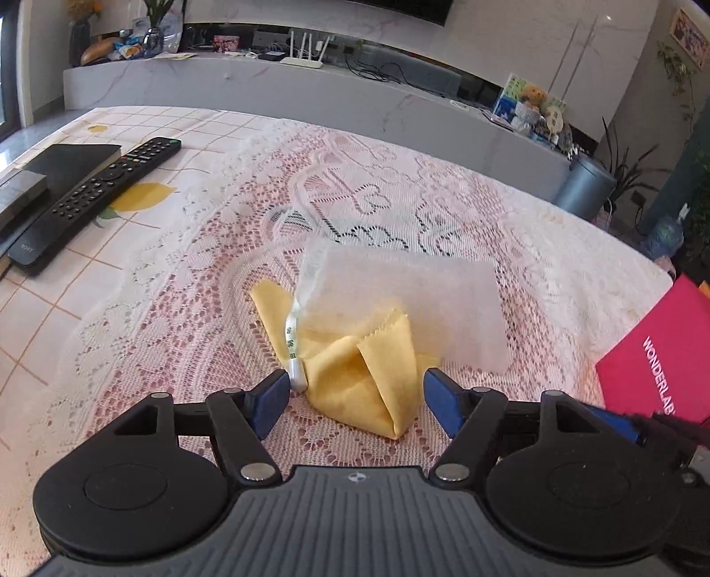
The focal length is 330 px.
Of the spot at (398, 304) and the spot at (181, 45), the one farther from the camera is the spot at (181, 45).
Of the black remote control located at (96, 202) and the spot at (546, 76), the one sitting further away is the spot at (546, 76).
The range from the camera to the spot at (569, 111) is 137.9 cm.
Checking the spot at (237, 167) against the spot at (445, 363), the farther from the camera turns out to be the spot at (237, 167).
